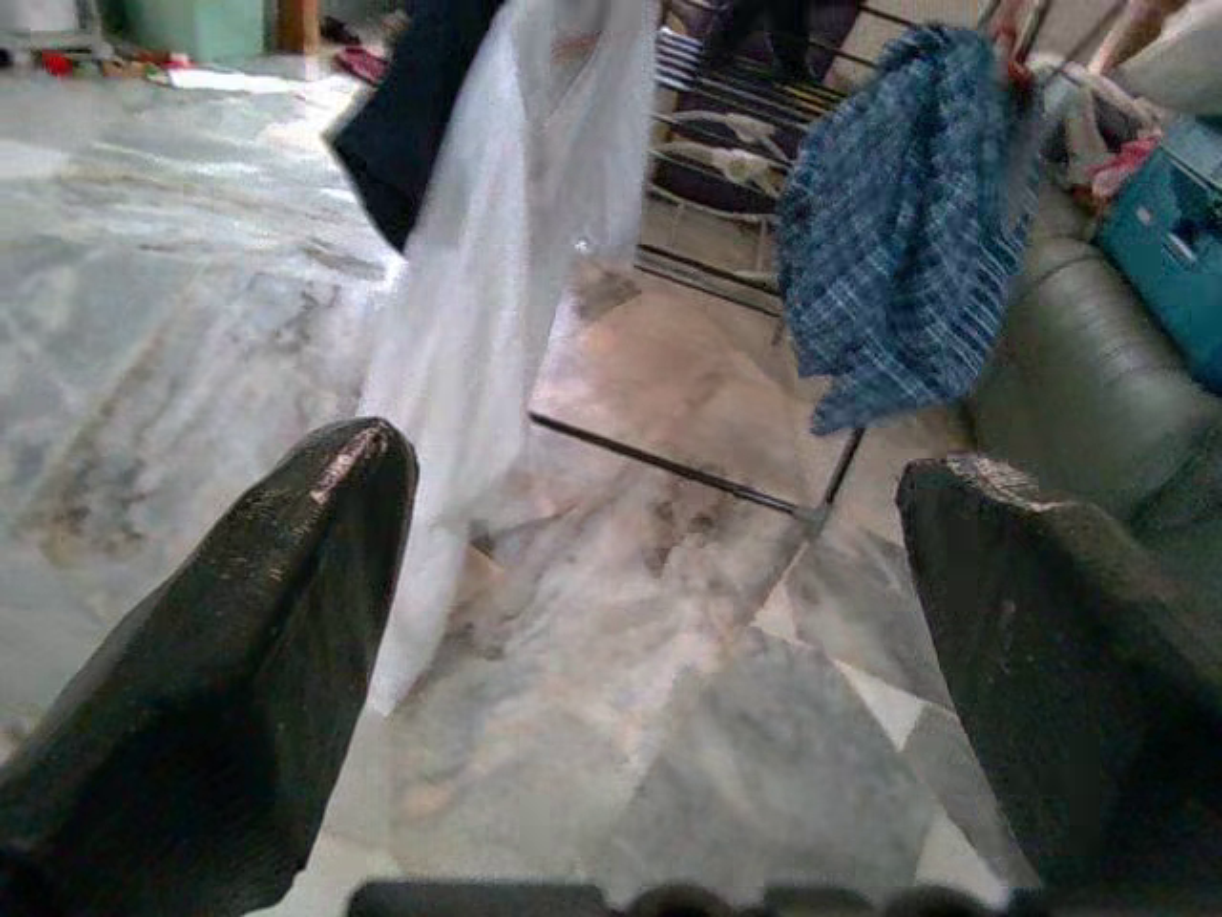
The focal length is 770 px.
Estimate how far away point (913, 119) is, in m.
0.560
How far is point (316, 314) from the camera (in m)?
1.384
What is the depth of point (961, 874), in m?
0.904
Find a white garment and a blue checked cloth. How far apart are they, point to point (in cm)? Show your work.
White garment: at (506, 251), depth ≈ 50.8 cm
Blue checked cloth: at (898, 213), depth ≈ 58.9 cm
Offset in the image plane ≈ 29.3 cm
Depth offset = 58.9 - 50.8 = 8.1 cm
Distance = √(offset in the image plane² + depth offset²) = √(29.3² + 8.1²) = 30.4 cm
